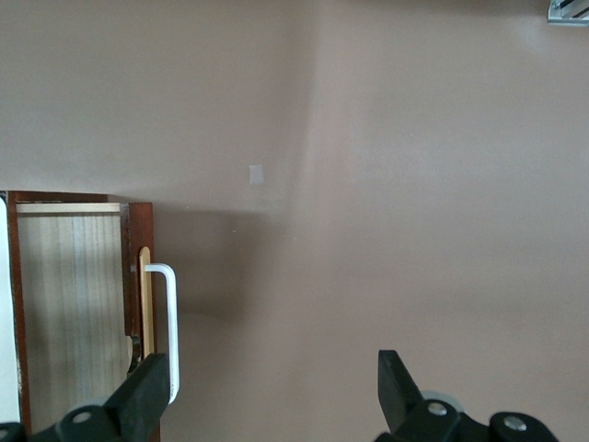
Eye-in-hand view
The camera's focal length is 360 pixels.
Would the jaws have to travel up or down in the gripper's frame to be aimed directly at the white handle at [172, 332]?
down

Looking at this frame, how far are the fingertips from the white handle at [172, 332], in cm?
30.6 centimeters

